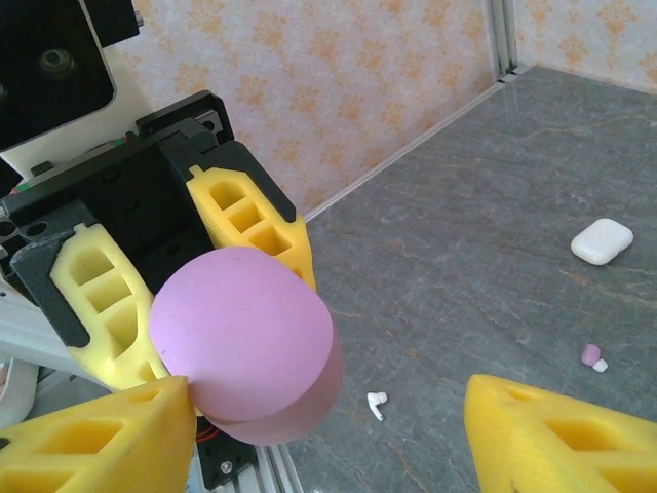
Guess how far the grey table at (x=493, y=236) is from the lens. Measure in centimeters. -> 54.3 cm
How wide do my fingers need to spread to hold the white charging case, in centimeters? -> 5.8 cm
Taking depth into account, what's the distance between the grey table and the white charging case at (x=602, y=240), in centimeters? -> 12.6 cm
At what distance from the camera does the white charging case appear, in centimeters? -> 45.5 cm
